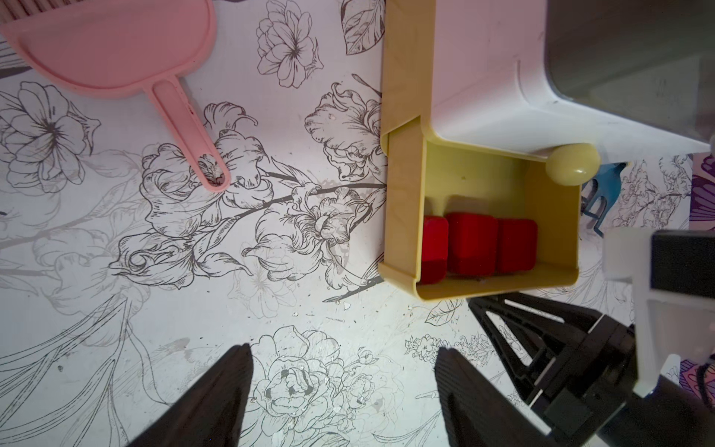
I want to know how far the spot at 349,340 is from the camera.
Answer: 238 millimeters
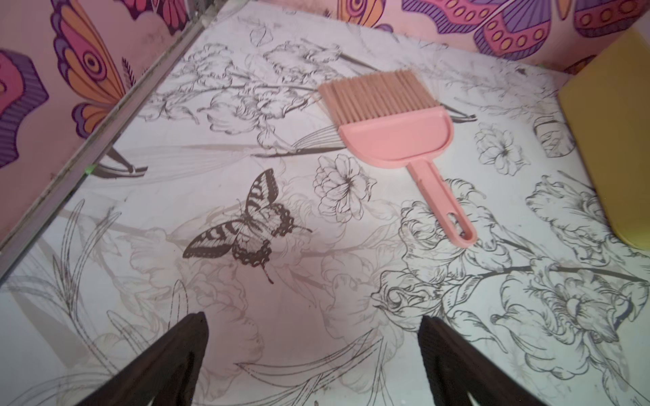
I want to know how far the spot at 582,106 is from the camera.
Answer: 254 millimeters
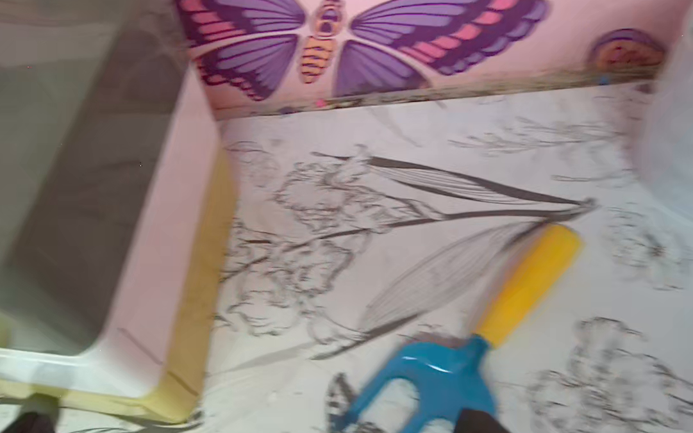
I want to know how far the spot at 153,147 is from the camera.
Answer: 225 millimeters
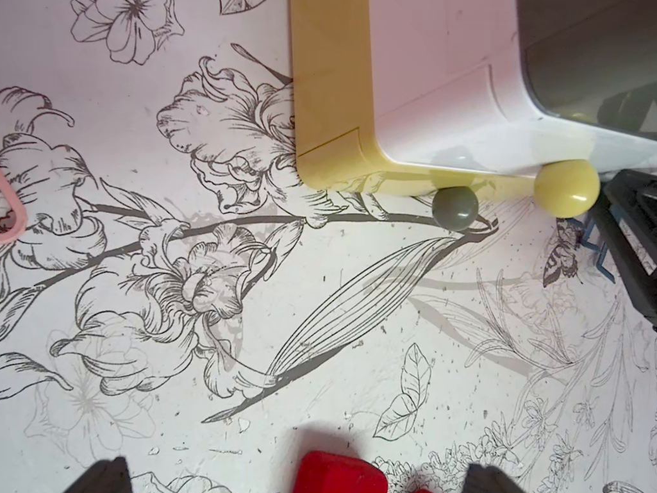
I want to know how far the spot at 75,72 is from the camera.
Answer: 197 millimeters
